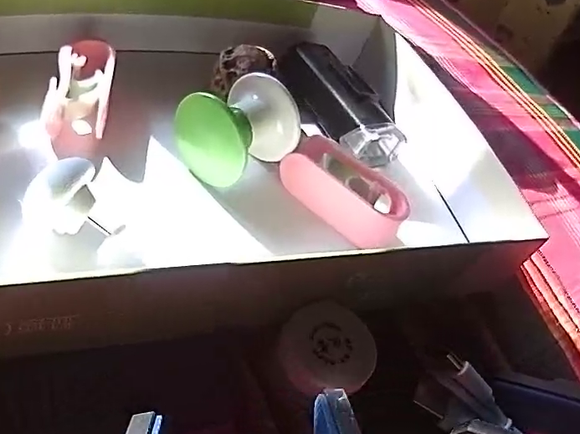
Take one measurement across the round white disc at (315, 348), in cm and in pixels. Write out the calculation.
Actual size ≈ 2.8 cm
Edges: (274, 352), (375, 344)
Size in pixels = sqrt((375 - 274)^2 + (352 - 344)^2) = 101 px
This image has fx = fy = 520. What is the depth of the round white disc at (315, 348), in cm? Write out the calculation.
Depth = focal length * actual size / size in pixels = 520 * 2.8 / 101 = 14.4 cm
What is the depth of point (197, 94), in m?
0.158
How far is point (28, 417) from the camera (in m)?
0.119
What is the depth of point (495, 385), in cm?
14.8
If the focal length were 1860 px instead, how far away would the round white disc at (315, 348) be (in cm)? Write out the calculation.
Depth = focal length * actual size / size in pixels = 1860 * 2.8 / 101 = 51.6 cm
